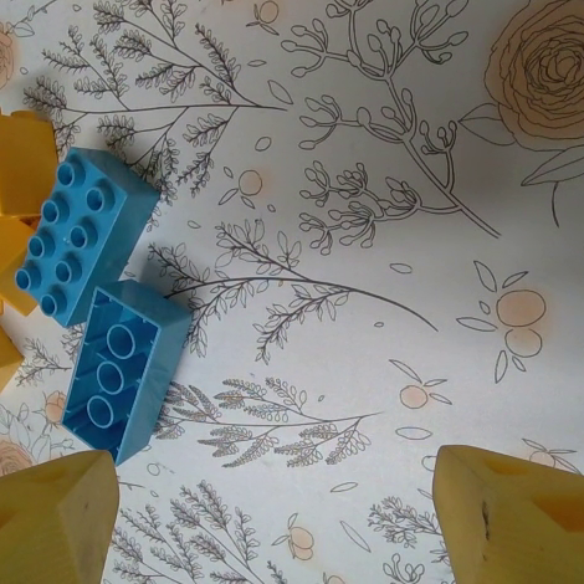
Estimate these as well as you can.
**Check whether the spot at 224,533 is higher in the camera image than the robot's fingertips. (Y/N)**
N

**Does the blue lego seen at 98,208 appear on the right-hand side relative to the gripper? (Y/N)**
N

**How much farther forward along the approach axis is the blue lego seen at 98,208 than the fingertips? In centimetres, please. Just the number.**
9.8

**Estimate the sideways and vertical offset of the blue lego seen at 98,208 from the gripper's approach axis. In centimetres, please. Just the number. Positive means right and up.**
-6.1, 2.4

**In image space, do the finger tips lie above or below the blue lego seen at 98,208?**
below

